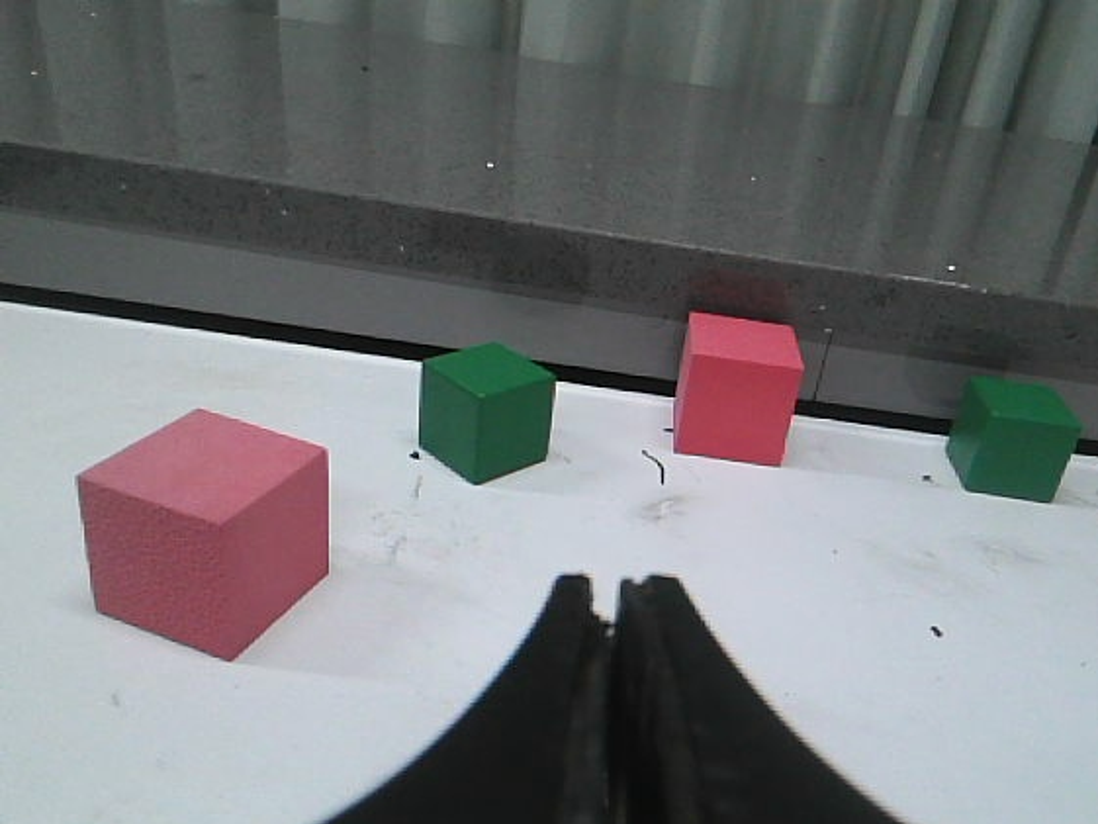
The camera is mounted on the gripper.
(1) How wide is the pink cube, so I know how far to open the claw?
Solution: About 6.5 cm
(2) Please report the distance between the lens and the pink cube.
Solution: About 50.2 cm
